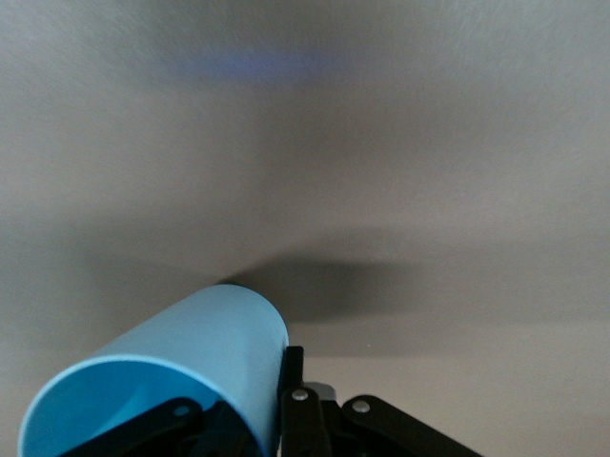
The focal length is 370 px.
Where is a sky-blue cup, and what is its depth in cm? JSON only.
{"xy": [214, 347], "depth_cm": 11.8}
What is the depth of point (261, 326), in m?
0.150
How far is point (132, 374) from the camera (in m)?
0.154
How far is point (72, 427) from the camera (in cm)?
12.7
